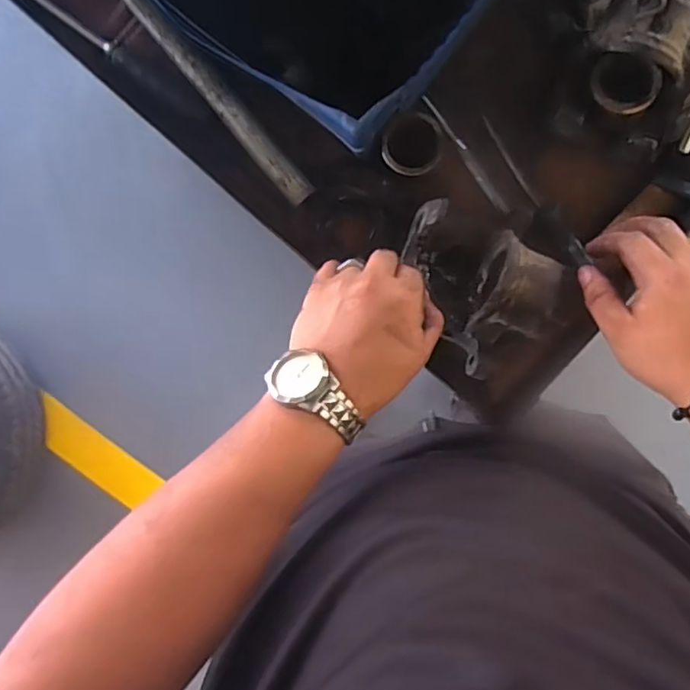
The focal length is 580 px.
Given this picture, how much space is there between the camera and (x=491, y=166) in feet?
1.655

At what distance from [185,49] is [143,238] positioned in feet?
3.291

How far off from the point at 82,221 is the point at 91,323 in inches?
9.67

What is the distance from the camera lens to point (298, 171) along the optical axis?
0.492 metres

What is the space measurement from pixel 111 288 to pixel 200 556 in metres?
1.227

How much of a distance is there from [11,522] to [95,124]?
908mm

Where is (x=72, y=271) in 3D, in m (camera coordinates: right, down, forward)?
(-0.630, -0.173, 1.347)

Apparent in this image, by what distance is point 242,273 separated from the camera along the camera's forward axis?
153.6cm

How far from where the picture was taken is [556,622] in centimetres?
24.1

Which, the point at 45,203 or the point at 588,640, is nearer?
the point at 588,640

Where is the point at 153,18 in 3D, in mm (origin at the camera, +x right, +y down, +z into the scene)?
(-158, -270, 465)

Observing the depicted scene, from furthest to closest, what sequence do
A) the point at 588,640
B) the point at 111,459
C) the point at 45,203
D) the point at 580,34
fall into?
the point at 111,459 > the point at 45,203 > the point at 580,34 > the point at 588,640

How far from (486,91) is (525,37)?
52 millimetres

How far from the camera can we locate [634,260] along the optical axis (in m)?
0.390

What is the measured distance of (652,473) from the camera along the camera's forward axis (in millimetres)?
512

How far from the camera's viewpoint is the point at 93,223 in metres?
1.345

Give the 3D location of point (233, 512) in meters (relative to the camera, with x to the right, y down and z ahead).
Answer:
(-0.062, 0.092, 0.332)

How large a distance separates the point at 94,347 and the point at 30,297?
7.57 inches

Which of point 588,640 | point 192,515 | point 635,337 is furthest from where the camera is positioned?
point 635,337

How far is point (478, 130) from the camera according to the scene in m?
0.503

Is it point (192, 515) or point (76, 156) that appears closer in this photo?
point (192, 515)

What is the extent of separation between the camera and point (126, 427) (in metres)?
1.509
